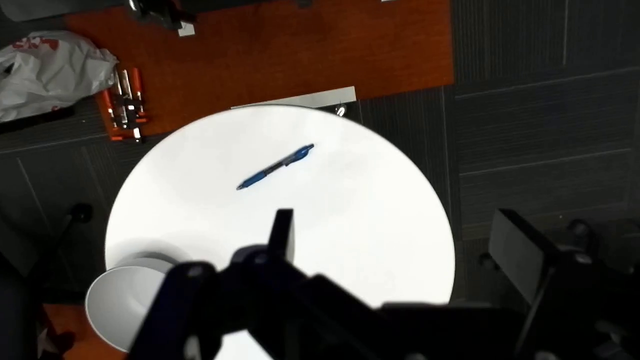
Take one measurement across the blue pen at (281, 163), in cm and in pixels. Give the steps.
True span ≈ 14.2 cm
Endpoints: (236, 189), (313, 146)
Span in pixels = √((313 − 236)² + (189 − 146)²) = 88 px
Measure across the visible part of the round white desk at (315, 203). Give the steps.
True span ≈ 52.5 cm
Endpoints: (128, 177), (448, 222)
Span in pixels = √((448 − 128)² + (222 − 177)²) = 323 px
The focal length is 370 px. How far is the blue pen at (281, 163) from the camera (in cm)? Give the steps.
Depth = focal length × true span ÷ span in pixels = 370 × 14.2 ÷ 88 = 59.7 cm
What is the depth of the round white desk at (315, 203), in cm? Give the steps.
Depth = focal length × true span ÷ span in pixels = 370 × 52.5 ÷ 323 = 60.1 cm
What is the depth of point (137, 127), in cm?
130.0
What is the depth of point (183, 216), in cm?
60.3
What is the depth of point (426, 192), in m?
0.610
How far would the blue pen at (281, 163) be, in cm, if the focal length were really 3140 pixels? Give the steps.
Depth = focal length × true span ÷ span in pixels = 3140 × 14.2 ÷ 88 = 506.7 cm
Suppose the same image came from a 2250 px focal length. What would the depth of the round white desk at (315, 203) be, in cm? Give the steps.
Depth = focal length × true span ÷ span in pixels = 2250 × 52.5 ÷ 323 = 365.7 cm
